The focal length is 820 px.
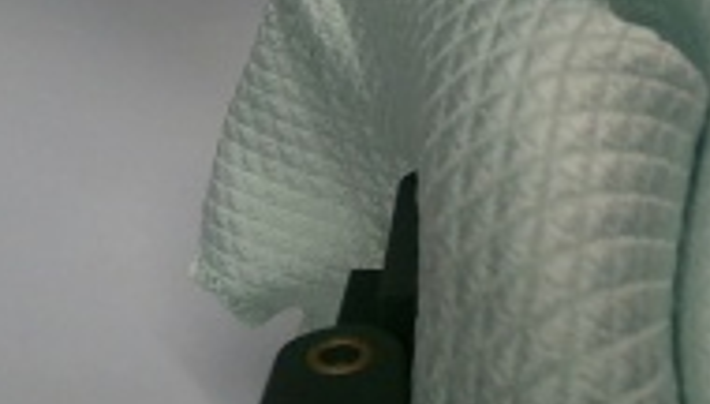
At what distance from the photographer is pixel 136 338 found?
16.7 cm

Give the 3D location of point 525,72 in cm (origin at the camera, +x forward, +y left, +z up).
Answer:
(7.0, -1.5, 1.1)

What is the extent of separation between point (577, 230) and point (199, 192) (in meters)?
0.123

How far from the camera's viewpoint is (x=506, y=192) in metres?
0.069

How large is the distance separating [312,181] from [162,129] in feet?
0.251

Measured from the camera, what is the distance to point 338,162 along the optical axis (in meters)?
0.117

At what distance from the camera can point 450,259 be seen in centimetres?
7.1

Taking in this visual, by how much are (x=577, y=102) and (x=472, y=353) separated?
2.3 centimetres

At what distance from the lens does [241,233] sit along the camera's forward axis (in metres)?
0.131

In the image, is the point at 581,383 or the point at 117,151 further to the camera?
the point at 117,151

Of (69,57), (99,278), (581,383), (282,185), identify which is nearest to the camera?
(581,383)

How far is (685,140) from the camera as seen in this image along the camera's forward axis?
2.87 inches

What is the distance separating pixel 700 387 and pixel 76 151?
0.509 feet

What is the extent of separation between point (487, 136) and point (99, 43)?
15.6 cm

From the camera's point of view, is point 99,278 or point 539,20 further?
point 99,278

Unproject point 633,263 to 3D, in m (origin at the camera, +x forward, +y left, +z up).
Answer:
(0.067, -0.024, -0.005)

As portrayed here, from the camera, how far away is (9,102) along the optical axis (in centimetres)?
20.2

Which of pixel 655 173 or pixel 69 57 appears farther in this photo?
pixel 69 57

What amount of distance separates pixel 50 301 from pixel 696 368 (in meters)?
0.139

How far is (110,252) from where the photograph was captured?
0.177m

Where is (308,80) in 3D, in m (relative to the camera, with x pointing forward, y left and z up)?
(0.111, 0.006, 0.016)

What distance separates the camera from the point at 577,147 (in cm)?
6.8

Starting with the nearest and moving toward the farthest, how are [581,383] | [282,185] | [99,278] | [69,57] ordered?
[581,383], [282,185], [99,278], [69,57]
